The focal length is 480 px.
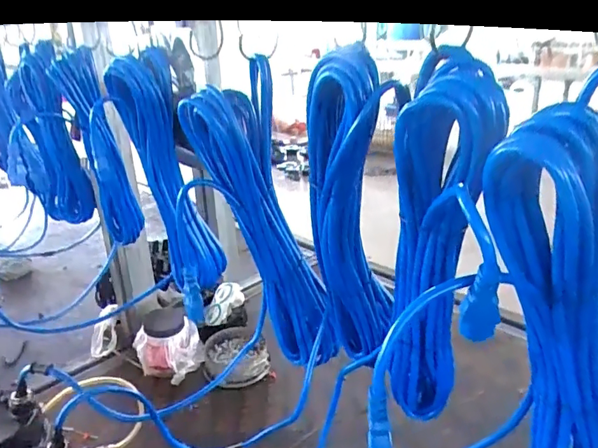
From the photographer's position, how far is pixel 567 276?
332 mm

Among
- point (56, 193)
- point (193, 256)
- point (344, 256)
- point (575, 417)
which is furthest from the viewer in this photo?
point (56, 193)

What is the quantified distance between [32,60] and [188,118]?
56.0cm

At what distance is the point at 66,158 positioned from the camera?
98.6 cm

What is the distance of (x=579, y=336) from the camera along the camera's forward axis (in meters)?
0.351

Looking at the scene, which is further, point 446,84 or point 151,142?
point 151,142

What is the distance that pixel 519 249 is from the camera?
1.119ft

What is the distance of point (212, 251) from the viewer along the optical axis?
2.511 feet

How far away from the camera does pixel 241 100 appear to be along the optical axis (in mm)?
524

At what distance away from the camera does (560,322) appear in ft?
1.158

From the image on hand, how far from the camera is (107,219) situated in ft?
3.288

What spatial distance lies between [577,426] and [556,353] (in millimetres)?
69

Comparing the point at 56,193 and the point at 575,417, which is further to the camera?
the point at 56,193

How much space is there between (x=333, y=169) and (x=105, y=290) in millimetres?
930

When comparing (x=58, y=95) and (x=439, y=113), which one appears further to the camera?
(x=58, y=95)

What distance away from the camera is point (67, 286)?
1.338 m

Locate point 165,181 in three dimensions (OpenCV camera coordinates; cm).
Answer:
(-18.7, -5.9, 68.0)

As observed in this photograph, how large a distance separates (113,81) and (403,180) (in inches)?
18.18

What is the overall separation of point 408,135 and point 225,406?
2.552ft

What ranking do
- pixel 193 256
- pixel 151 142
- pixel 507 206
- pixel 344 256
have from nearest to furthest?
1. pixel 507 206
2. pixel 344 256
3. pixel 151 142
4. pixel 193 256

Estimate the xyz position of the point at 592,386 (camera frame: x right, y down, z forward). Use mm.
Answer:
(222, 123, 366)

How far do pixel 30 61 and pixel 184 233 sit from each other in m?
0.484

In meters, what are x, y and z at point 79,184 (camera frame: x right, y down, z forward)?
(-0.461, -0.082, 1.015)
